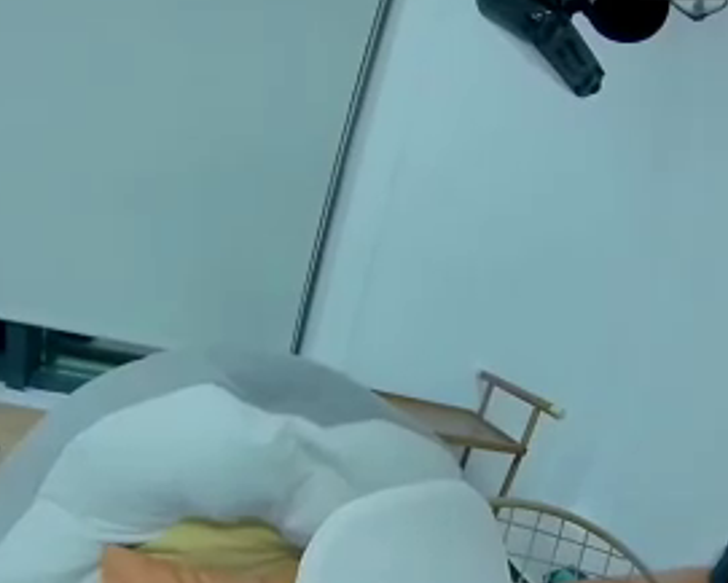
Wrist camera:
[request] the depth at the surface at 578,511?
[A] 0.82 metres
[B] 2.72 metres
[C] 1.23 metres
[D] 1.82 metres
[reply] C
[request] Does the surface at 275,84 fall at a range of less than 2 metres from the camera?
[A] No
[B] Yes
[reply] B
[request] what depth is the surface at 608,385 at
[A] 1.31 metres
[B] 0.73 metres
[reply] A
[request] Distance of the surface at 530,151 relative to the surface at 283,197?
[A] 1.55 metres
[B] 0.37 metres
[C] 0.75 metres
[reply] C
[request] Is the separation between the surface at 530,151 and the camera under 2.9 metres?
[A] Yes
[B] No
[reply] A
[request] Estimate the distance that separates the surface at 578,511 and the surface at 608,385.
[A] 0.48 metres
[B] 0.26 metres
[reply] A
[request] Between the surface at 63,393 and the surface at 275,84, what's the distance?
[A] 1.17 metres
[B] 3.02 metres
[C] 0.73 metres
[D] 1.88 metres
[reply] A
